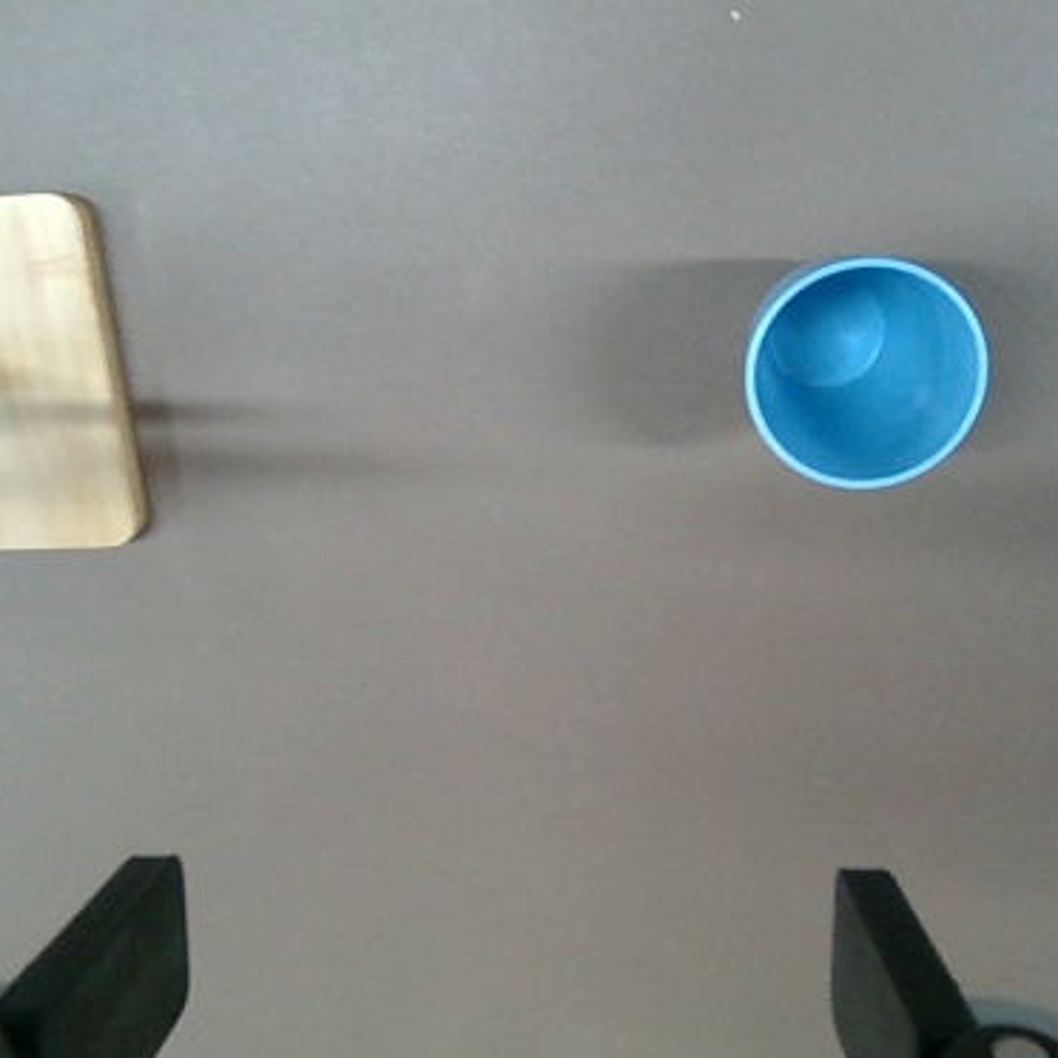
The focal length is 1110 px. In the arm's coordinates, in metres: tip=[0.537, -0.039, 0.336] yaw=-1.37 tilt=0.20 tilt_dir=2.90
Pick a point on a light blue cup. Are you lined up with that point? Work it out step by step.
Light blue cup: pixel (866, 373)
Spot straight below the gripper: (622, 447)
Offset right in the image ≈ 0.104 m
Offset up in the image ≈ 0.034 m
Image right, in the arm's axes = (cos(yaw), sin(yaw)) = (cos(-1.37), sin(-1.37)) = (0.199, -0.980)
Image up, in the arm's axes = (-sin(yaw), cos(yaw)) = (0.980, 0.199)
Move = offset right * image right + offset up * image up = 0.104 * (0.199, -0.980) + 0.034 * (0.980, 0.199) = (0.054, -0.095) m
Target = tip + move = (0.537, -0.039) + (0.054, -0.095) = (0.591, -0.134) m
Length of the move = sqrt(0.054^2 + (-0.095)^2) = 0.109 m
Lined up (within 0.02 m)? 0.109 >= 0.02, so no
